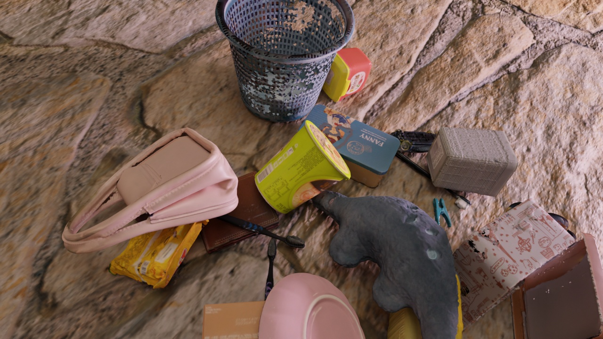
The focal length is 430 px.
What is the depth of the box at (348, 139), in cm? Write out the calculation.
Edge pixels: (306, 117), (393, 159)
True size ~ 17.0 cm
Size in the image = sqrt((393 - 306)**2 + (159 - 117)**2) = 97 px
Depth = focal length * true size / size in the image = 430 * 17.0 / 97 = 75.4 cm
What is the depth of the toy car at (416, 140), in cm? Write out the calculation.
Edge pixels: (390, 134), (435, 137)
True size ~ 8.3 cm
Size in the image = sqrt((435 - 390)**2 + (137 - 134)**2) = 45 px
Depth = focal length * true size / size in the image = 430 * 8.3 / 45 = 79.3 cm
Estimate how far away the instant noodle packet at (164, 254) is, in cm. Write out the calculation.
Edge pixels: (109, 271), (208, 220)
True size ~ 16.1 cm
Size in the image = sqrt((208 - 109)**2 + (271 - 220)**2) = 111 px
Depth = focal length * true size / size in the image = 430 * 16.1 / 111 = 62.4 cm
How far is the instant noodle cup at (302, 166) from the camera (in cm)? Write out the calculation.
Edge pixels: (263, 199), (333, 145)
True size ~ 13.8 cm
Size in the image = sqrt((333 - 263)**2 + (199 - 145)**2) = 88 px
Depth = focal length * true size / size in the image = 430 * 13.8 / 88 = 67.4 cm
